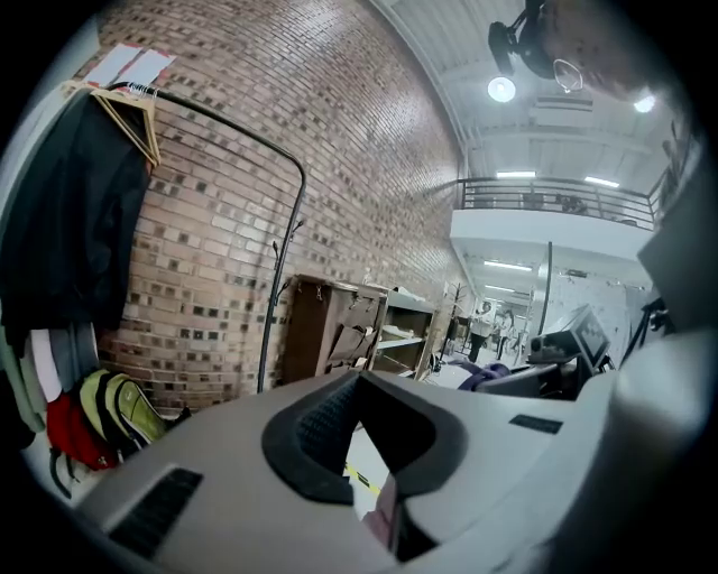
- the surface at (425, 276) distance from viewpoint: 252cm
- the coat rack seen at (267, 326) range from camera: 68cm
